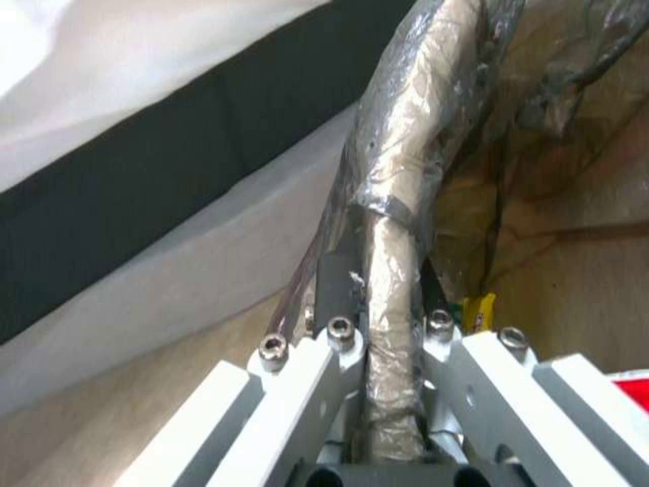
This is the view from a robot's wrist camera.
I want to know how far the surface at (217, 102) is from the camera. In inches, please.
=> around 13.1 inches
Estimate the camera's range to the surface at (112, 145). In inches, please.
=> around 12.6 inches
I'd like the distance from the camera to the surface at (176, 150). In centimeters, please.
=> around 35.1 centimeters
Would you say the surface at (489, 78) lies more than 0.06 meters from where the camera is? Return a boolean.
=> true
